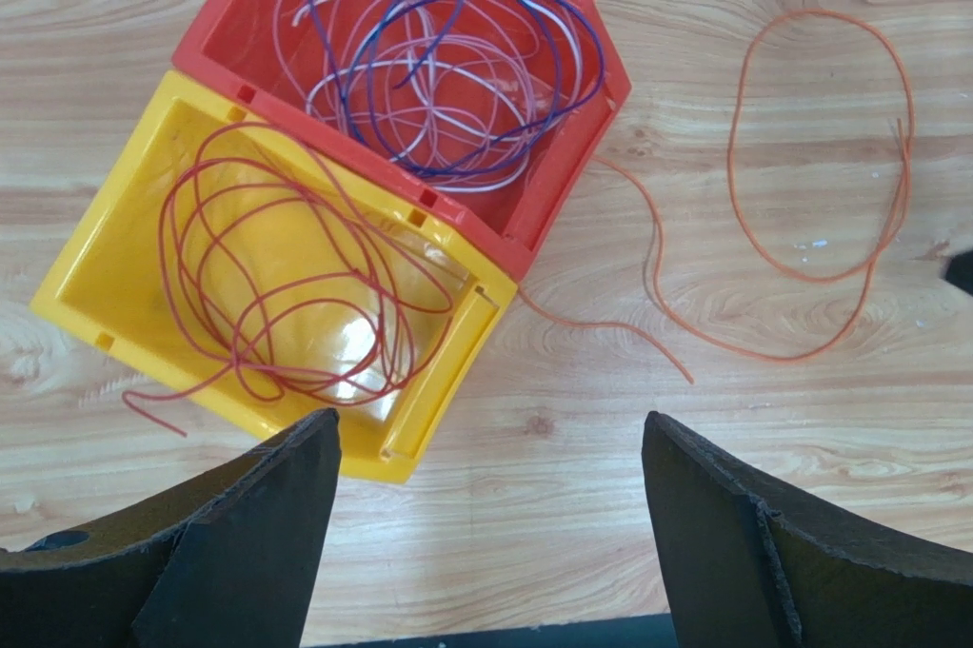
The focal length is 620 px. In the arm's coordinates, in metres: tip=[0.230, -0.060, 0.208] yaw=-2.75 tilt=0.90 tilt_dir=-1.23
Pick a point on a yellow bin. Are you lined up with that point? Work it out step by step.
Yellow bin: pixel (91, 243)
Going straight down, the gripper lands at: (468, 388)
Error right in the picture ~ -0.163 m
Error up in the picture ~ 0.064 m
Picture right, in the arm's axes = (cos(yaw), sin(yaw)) = (cos(-2.75), sin(-2.75)) = (-0.924, -0.382)
Picture up, in the arm's axes = (-sin(yaw), cos(yaw)) = (0.382, -0.924)
Move = error right * picture right + error up * picture up = -0.163 * (-0.924, -0.382) + 0.064 * (0.382, -0.924) = (0.175, 0.003) m
New position = tip + move = (0.230, -0.060) + (0.175, 0.003) = (0.405, -0.057) m
Length of the move = sqrt(0.175**2 + 0.003**2) = 0.175 m
Lined up (within 0.02 m)? 0.175 >= 0.02, so no
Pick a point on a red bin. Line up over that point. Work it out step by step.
Red bin: pixel (570, 179)
Going straight down, the gripper lands at: (468, 388)
Error right in the picture ~ 0.050 m
Error up in the picture ~ 0.110 m
Picture right, in the arm's axes = (cos(yaw), sin(yaw)) = (cos(-2.75), sin(-2.75)) = (-0.924, -0.382)
Picture up, in the arm's axes = (-sin(yaw), cos(yaw)) = (0.382, -0.924)
Move = error right * picture right + error up * picture up = 0.050 * (-0.924, -0.382) + 0.110 * (0.382, -0.924) = (-0.004, -0.121) m
New position = tip + move = (0.230, -0.060) + (-0.004, -0.121) = (0.226, -0.181) m
Length of the move = sqrt((-0.004)**2 + (-0.121)**2) = 0.121 m
Lined up before moving (within 0.02 m)? 0.121 >= 0.02, so no
